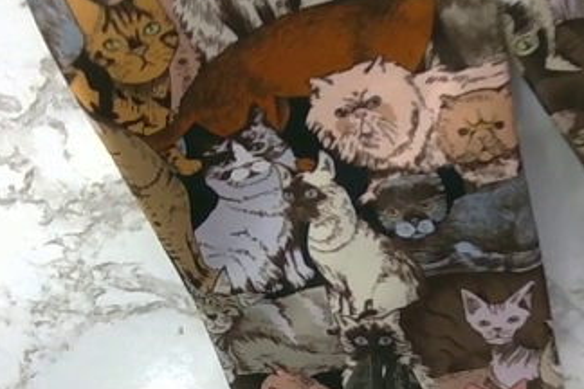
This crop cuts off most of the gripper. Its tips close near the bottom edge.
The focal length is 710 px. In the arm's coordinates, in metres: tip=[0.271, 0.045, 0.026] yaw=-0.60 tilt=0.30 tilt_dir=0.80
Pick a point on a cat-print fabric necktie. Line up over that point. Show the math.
Cat-print fabric necktie: at (291, 31)
Going straight down, the gripper lands at: (382, 356)
Gap right in the picture ≈ -0.015 m
Gap up in the picture ≈ 0.071 m
Picture right, in the arm's axes = (cos(yaw), sin(yaw)) = (cos(-0.60), sin(-0.60)) = (0.825, -0.565)
Picture up, in the arm's axes = (-sin(yaw), cos(yaw)) = (0.565, 0.825)
Move = gap right × picture right + gap up × picture up = -0.015 × (0.825, -0.565) + 0.071 × (0.565, 0.825) = (0.028, 0.067) m
Goal = tip + move = (0.271, 0.045) + (0.028, 0.067) = (0.299, 0.112) m
Length of the move = √(0.028² + 0.067²) = 0.073 m
Already lined up (within 0.02 m)? 0.073 ≥ 0.02, so no
